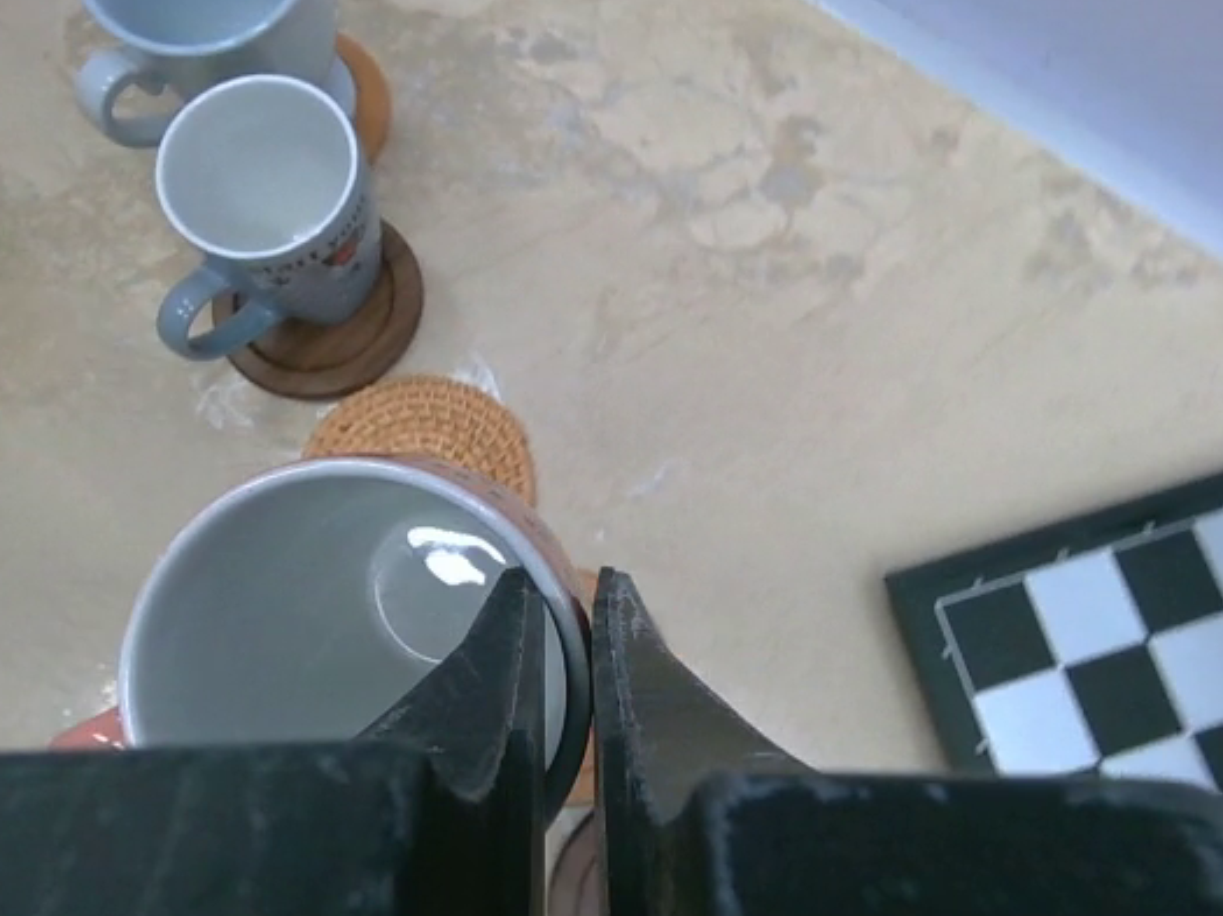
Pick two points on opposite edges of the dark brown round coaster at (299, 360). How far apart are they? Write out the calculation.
Physical size ~ 8.0 cm
Opposite edges: (274, 393), (418, 267)
Size in pixels = sqrt((418 - 274)**2 + (393 - 267)**2) = 191 px
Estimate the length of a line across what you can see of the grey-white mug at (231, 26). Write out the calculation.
Physical size ~ 7.9 cm
Opposite edges: (103, 26), (334, 26)
Size in pixels = 334 - 103 = 231 px
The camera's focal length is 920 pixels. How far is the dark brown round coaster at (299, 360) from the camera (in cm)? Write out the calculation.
Distance from the camera = focal length * physical size / size in pixels = 920 * 8.0 / 191 = 38.5 cm
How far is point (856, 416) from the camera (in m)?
0.38
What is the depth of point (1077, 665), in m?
0.34
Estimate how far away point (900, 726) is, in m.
0.35
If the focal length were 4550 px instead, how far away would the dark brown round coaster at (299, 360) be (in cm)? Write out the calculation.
Distance from the camera = focal length * physical size / size in pixels = 4550 * 8.0 / 191 = 190.6 cm
